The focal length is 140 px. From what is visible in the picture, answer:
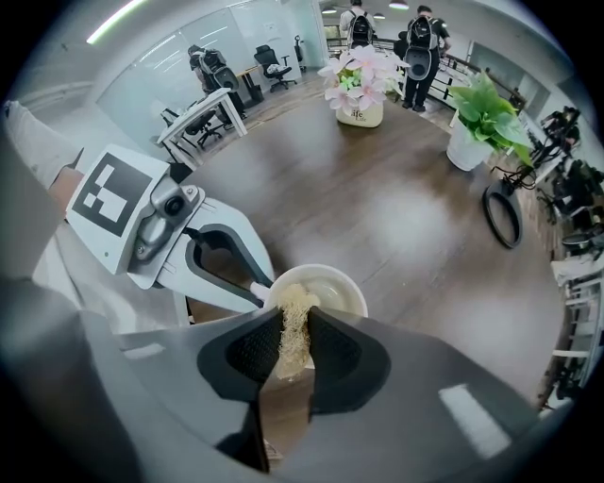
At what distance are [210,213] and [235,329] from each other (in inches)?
4.19

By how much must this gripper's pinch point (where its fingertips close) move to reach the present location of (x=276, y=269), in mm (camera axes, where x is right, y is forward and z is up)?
(-29, 107, 5)

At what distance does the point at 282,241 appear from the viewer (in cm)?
22.9

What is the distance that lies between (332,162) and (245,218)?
0.22m

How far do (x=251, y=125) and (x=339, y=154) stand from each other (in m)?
2.50

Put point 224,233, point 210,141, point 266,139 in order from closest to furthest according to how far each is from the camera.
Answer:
point 224,233, point 266,139, point 210,141

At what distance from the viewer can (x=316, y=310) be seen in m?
0.10

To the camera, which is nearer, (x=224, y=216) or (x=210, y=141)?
(x=224, y=216)

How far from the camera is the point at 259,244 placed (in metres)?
0.14

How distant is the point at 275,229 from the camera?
239 mm

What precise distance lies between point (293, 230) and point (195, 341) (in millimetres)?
197

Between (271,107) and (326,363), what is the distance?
3279 mm

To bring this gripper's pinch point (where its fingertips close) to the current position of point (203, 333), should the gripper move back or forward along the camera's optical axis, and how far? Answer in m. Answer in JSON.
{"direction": "back", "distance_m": 0.055}

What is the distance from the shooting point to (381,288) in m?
0.17

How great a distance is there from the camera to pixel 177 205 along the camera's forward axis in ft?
0.30

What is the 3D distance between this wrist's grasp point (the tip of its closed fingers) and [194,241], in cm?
10.1

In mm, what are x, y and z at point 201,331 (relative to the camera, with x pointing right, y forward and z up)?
(-47, 53, -45)

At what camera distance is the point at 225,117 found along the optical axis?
1.93m

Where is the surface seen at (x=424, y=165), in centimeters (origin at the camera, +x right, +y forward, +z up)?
(25.9, 22.3, 15.1)

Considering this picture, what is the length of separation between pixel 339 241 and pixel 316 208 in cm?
6.8

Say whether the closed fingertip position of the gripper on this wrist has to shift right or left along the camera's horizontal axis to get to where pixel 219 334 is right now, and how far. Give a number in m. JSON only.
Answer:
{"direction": "left", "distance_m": 0.031}

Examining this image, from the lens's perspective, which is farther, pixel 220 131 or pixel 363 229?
pixel 220 131

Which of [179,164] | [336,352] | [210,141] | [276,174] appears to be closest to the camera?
[336,352]

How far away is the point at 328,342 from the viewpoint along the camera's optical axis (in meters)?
0.07

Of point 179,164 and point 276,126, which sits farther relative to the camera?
point 179,164

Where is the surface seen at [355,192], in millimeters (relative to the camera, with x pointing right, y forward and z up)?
(95, 232, 78)

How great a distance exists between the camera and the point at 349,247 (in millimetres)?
203
